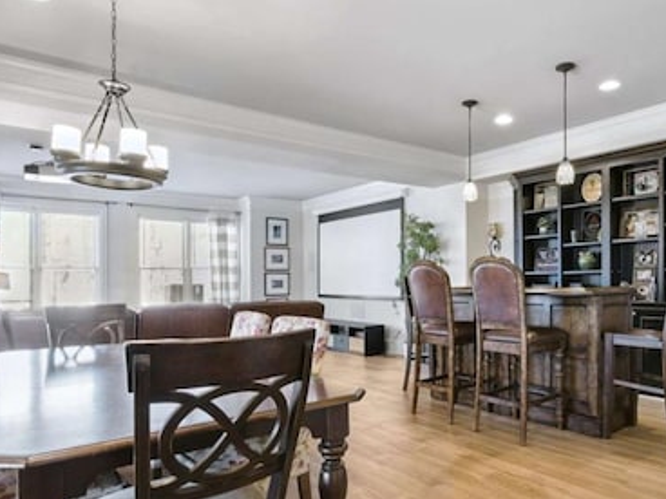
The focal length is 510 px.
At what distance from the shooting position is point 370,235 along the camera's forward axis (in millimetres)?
8179

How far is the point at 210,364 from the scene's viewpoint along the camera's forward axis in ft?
3.69

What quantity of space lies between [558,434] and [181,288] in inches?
283

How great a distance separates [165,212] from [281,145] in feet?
15.1

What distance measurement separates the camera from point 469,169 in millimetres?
5853

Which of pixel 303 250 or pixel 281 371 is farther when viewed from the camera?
pixel 303 250

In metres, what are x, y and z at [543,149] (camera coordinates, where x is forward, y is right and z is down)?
(5.33, 2.28, -1.07)

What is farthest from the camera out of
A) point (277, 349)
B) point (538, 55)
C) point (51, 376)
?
point (538, 55)

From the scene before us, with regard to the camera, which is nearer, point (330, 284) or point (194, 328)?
point (194, 328)

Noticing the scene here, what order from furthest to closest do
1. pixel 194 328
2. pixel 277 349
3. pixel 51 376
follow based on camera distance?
pixel 194 328, pixel 51 376, pixel 277 349

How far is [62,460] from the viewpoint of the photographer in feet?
3.80

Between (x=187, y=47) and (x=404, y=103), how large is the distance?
181 cm

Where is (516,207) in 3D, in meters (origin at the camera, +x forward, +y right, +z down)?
(5.80, 2.17, -0.49)

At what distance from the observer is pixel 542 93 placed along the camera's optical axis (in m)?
4.10

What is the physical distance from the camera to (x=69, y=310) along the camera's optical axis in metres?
3.23

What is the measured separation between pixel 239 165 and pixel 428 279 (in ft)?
12.8

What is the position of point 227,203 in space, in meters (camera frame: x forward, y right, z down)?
(9.54, -1.83, -0.78)

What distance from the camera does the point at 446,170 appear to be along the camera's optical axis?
6143 millimetres

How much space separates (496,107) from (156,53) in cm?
272

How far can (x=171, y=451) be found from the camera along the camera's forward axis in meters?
1.19

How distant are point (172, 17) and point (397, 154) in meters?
3.06

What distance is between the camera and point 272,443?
1.27 meters

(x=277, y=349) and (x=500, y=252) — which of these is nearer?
(x=277, y=349)
